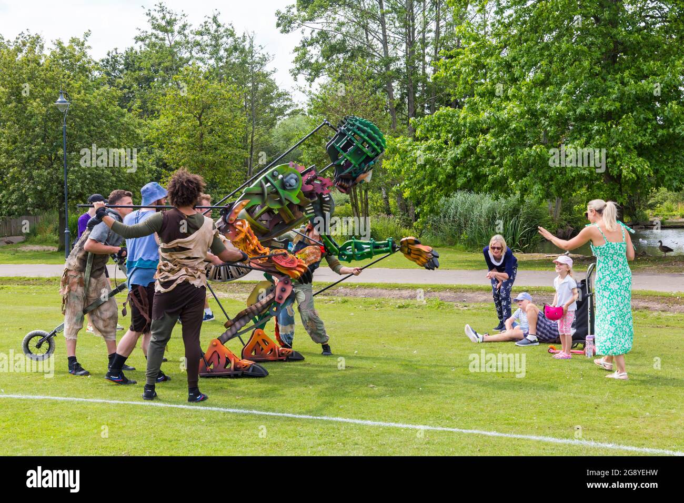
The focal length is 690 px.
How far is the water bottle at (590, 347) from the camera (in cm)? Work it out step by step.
Opposite edges: (589, 334), (589, 357)
Real size ≈ 33.1 cm
Size in the image = 357 − 334 = 23 px
Distance from the camera = focal length × real size / size in the image = 690 × 33.1 / 23 = 993.0 cm
